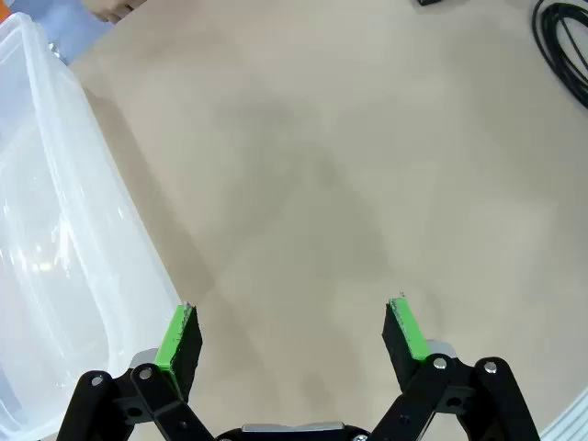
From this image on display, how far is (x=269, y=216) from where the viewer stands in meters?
0.250

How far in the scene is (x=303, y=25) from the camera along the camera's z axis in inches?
10.38

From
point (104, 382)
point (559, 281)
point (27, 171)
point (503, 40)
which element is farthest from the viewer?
point (27, 171)

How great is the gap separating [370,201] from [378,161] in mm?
32

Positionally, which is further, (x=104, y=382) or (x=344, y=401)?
(x=344, y=401)

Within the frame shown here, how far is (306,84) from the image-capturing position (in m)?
0.257

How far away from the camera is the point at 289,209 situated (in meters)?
0.249

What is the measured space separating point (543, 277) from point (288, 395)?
0.230m

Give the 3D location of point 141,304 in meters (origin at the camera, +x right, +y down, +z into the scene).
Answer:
(-0.087, 0.045, 0.175)

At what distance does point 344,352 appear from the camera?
0.234m

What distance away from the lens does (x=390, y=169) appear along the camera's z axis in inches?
9.58

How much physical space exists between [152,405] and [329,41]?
0.941 feet

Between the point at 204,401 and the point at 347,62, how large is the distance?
12.05 inches

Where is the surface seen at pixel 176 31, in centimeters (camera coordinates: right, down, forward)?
(-11.6, -19.3, 27.9)

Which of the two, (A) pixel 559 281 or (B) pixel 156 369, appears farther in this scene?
(A) pixel 559 281

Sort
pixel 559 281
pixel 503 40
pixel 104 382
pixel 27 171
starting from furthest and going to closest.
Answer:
pixel 27 171 > pixel 503 40 > pixel 559 281 > pixel 104 382

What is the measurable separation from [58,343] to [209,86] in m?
0.284

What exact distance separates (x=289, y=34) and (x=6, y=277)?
1.274 feet

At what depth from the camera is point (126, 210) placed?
0.774ft

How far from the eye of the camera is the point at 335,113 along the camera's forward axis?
0.827ft

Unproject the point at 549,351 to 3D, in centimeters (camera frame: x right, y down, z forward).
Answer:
(22.2, 10.9, 21.3)

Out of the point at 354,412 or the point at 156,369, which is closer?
the point at 156,369

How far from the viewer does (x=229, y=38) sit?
270 mm
